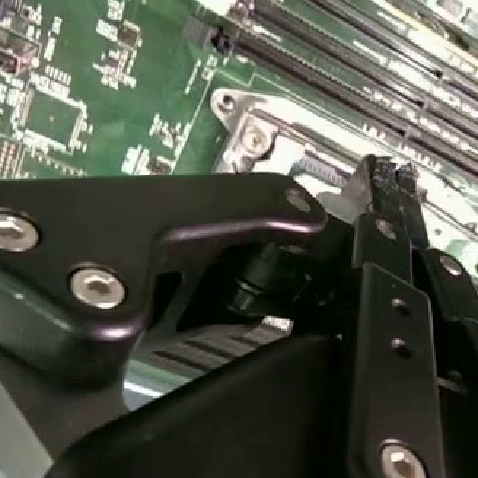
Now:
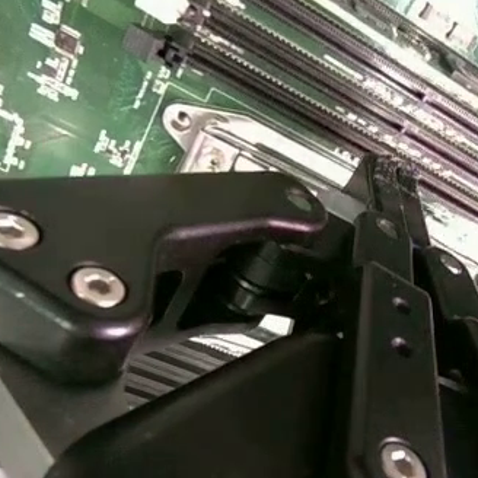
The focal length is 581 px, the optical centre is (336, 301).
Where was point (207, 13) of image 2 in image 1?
[252, 6]
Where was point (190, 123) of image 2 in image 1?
[234, 106]
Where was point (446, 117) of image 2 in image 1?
[462, 94]
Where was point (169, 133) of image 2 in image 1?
[216, 115]
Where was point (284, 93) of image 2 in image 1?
[318, 76]
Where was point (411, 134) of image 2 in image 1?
[431, 110]
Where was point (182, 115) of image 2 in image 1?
[227, 99]
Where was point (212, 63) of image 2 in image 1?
[255, 50]
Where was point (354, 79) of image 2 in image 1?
[380, 62]
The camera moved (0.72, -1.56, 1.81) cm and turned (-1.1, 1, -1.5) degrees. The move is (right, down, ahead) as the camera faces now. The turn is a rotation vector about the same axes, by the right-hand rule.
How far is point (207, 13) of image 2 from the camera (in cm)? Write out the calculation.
Same point in image 1: (252, 6)
Lens distortion: small
With the camera's turn undone = (252, 6) rotated by (1.1, -1, 1.5) degrees = (249, -11)
Disparity in x = 249 − 207 = 42 px
Pixels from centre = 249 − 336 = -87 px
Depth = (focal length × move right − pixels from centre × move ahead) ÷ disparity = (581 × 0.72 − (-87) × 1.81) ÷ 42 = (418.32 − (-157.47)) ÷ 42 = 575.79 ÷ 42 = 13.7 cm
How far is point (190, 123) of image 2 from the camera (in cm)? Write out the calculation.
Same point in image 1: (234, 106)
Lens distortion: small
With the camera's turn undone = (234, 106) rotated by (1.1, -1, 1.5) degrees = (228, 90)
Disparity in x = 228 − 190 = 38 px
Pixels from centre = 228 − 336 = -108 px
Depth = (focal length × move right − pixels from centre × move ahead) ÷ disparity = (581 × 0.72 − (-108) × 1.81) ÷ 38 = (418.32 − (-195.48)) ÷ 38 = 613.8 ÷ 38 = 16.2 cm
